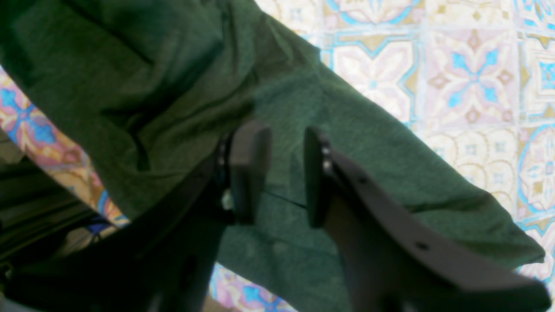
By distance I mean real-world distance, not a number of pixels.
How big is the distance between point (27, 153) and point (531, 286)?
26.6 centimetres

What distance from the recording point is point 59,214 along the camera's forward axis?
0.735 feet

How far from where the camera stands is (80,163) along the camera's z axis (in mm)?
176

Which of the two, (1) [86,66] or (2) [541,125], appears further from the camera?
(2) [541,125]

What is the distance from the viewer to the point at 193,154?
160 millimetres

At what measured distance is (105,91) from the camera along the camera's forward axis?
6.50 inches

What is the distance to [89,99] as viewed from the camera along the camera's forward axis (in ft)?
0.539

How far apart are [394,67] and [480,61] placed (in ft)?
0.256

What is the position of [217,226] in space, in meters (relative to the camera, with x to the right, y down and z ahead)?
(-0.023, 0.027, 0.090)

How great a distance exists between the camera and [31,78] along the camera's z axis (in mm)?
161

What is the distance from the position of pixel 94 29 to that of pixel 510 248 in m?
0.352

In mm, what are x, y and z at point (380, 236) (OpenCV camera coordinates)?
(26, 20, 60)

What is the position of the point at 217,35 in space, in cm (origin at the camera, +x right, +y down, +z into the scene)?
(-4.4, -8.7, 17.1)

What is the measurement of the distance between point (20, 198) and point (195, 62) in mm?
194

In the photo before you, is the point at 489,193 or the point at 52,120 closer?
the point at 52,120

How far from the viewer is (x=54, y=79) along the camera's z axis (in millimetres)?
163

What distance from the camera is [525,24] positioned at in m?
0.201

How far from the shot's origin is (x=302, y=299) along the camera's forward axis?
19.2 centimetres

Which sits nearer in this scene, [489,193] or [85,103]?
[85,103]

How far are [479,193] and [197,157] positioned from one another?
0.769ft

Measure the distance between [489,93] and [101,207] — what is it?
0.331m
